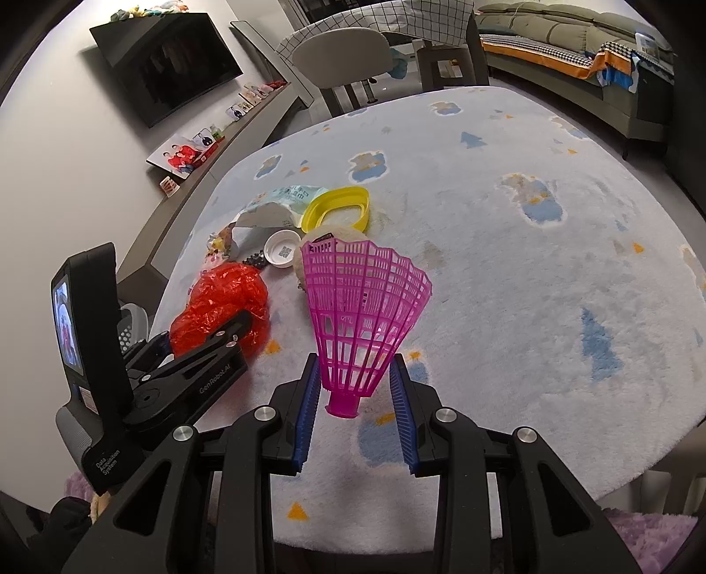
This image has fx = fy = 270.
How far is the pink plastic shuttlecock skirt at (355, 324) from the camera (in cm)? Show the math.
Actual span ≈ 4.4 cm
Endpoints: (314, 332), (420, 314)
Apparent span = √((420 − 314)² + (332 − 314)²) = 108 px
Distance from the camera = focal length × actual span ÷ apparent span = 270 × 4.4 ÷ 108 = 11.0 cm
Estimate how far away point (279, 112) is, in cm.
175.9
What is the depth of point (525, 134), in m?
0.27
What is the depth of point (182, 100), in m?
0.98
